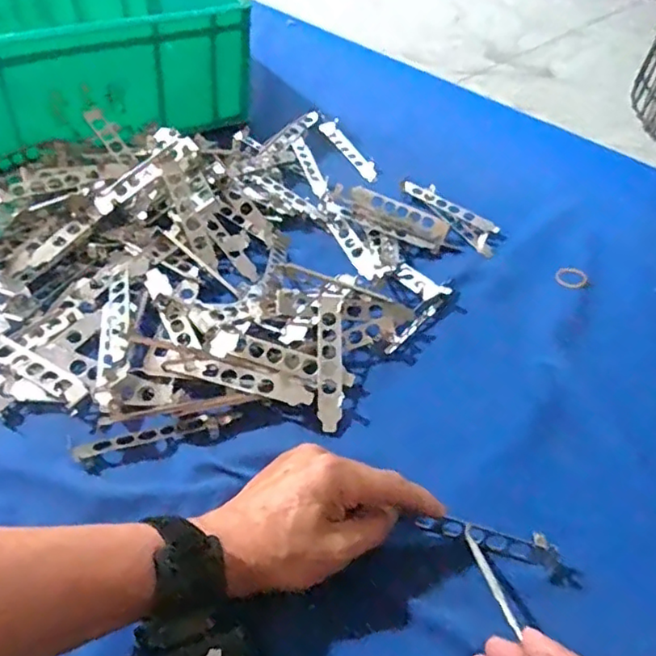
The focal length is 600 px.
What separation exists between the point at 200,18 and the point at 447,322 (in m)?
0.435

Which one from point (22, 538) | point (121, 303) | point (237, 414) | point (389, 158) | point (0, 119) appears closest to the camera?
point (22, 538)

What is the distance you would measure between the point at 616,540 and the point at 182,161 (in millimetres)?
502

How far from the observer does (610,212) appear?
2.364 feet

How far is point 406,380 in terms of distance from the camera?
508 mm

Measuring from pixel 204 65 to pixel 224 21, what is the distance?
0.173 ft

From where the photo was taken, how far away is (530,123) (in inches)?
31.68

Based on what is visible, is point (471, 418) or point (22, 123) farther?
point (22, 123)

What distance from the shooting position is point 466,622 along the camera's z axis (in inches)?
14.64

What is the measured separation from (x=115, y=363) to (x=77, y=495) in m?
0.105

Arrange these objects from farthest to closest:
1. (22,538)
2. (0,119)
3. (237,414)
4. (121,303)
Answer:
(0,119) > (121,303) > (237,414) > (22,538)

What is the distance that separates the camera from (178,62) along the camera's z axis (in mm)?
684

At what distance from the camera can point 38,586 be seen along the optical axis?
0.859ft

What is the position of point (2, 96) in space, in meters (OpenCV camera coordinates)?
(-0.328, -0.233, 0.605)

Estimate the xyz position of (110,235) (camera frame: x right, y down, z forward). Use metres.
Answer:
(-0.209, -0.089, 0.576)

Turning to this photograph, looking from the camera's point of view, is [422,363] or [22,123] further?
[22,123]

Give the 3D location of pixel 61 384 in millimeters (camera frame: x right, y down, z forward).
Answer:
(-200, 42, 452)

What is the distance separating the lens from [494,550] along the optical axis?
40.1 cm

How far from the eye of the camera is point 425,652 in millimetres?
356

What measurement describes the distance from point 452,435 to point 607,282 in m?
0.270

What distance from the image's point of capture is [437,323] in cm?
55.7

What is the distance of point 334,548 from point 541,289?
0.372 m

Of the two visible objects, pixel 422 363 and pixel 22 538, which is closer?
pixel 22 538
